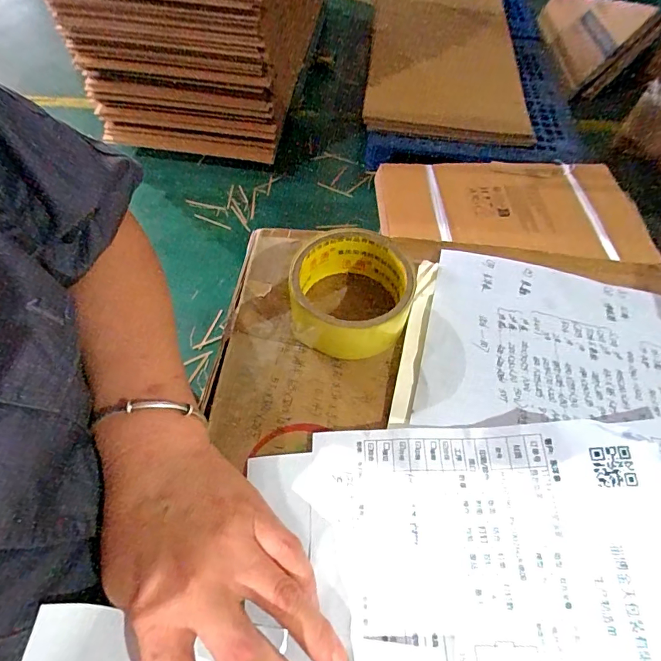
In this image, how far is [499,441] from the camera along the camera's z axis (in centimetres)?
27.7

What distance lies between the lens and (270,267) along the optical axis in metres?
0.366

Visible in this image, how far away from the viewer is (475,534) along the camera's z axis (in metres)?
0.257

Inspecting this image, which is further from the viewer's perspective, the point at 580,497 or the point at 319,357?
the point at 319,357

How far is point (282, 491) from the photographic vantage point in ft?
0.891

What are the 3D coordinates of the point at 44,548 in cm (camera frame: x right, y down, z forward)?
(-14.5, 11.1, 22.0)

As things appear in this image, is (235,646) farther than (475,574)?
No

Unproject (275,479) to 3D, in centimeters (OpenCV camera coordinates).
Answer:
(-3.5, 9.4, 27.5)

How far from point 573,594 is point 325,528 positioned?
0.461 feet

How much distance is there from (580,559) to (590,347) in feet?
0.502

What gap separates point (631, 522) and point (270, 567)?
20.0 centimetres

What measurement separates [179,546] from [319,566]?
0.268ft

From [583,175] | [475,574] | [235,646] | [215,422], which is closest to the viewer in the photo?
[235,646]

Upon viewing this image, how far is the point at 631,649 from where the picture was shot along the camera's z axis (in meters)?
0.223

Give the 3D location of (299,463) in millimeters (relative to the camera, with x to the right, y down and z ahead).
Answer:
(-20, 86, 279)

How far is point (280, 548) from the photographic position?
0.229 metres

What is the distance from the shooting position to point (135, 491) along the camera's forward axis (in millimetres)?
233

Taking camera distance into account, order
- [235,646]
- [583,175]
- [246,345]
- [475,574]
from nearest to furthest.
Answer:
[235,646] < [475,574] < [246,345] < [583,175]

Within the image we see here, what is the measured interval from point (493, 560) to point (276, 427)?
0.504 ft

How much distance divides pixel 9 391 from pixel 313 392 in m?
0.175

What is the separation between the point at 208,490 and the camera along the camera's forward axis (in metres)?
0.244

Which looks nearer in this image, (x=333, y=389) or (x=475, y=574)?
(x=475, y=574)

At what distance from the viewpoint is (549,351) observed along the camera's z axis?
12.73 inches
